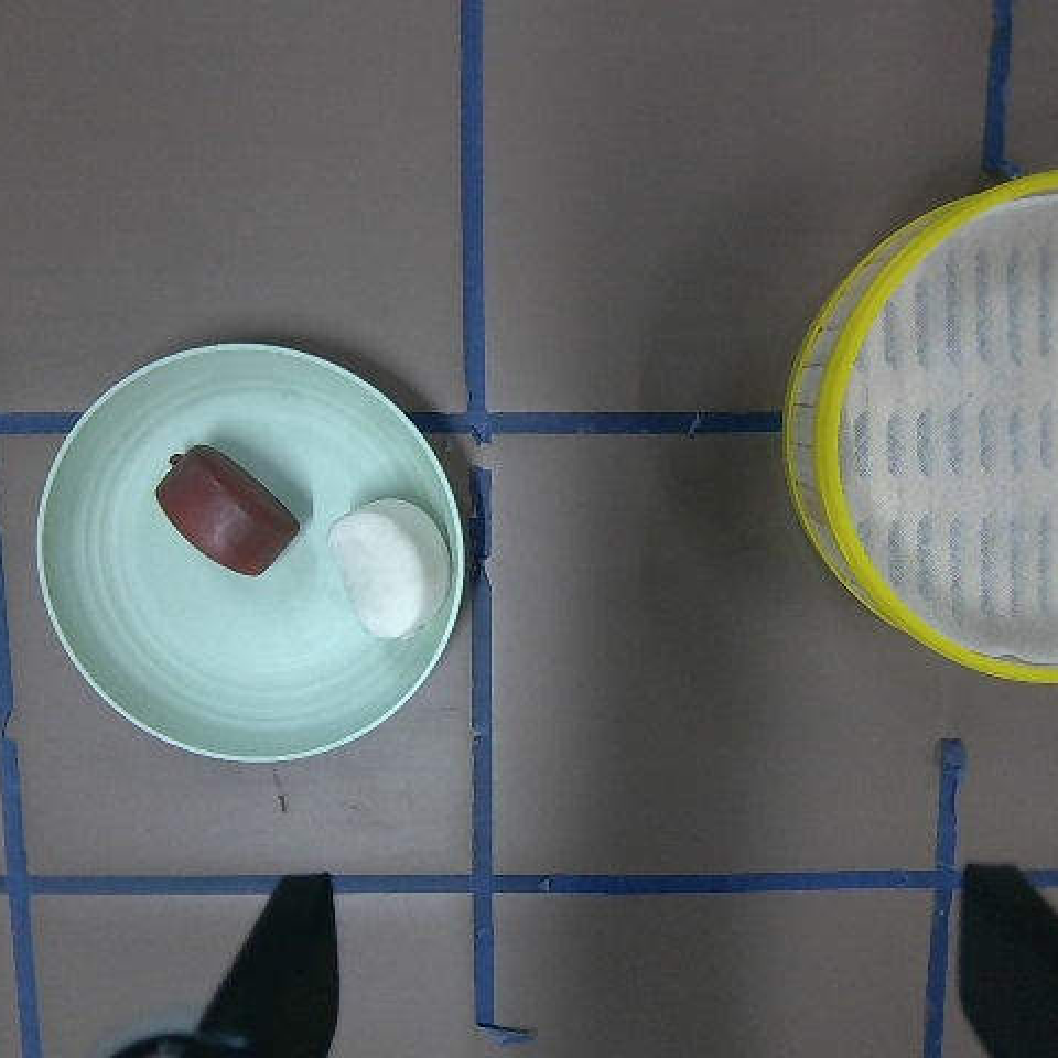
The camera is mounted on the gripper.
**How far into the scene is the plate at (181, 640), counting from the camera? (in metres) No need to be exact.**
about 0.50 metres

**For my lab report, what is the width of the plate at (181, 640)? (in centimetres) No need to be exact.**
about 20 centimetres

